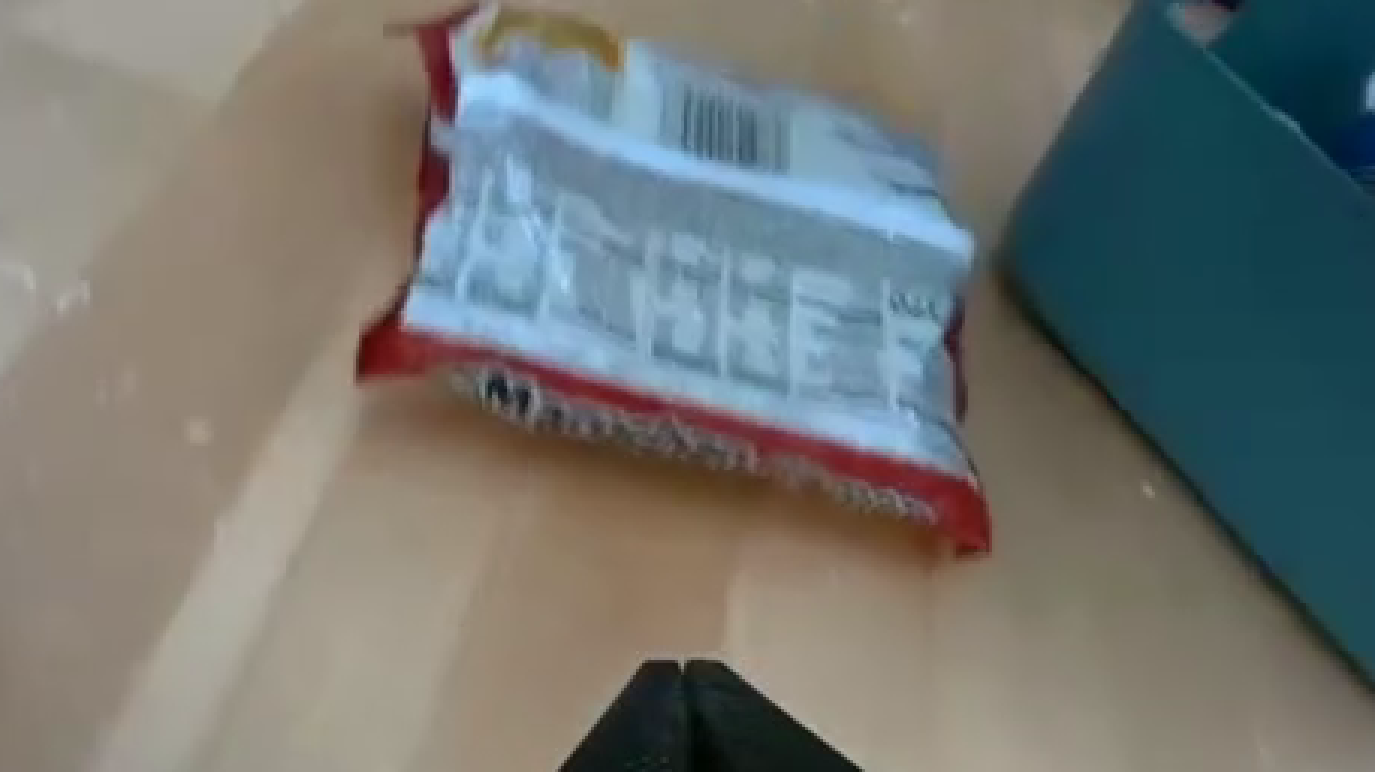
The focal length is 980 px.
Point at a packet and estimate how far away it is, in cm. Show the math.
Location: (685, 291)
Opposite edges: (420, 185), (954, 336)
Size in the image = sqrt((954 - 420)**2 + (336 - 185)**2) = 555 px
Real size ~ 11.7 cm
Depth = focal length * real size / size in the image = 980 * 11.7 / 555 = 20.7 cm
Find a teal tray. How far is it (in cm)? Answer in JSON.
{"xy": [1289, 342], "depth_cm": 22.2}
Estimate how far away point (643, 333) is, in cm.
19.2
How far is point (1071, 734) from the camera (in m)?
0.207
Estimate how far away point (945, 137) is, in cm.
32.4
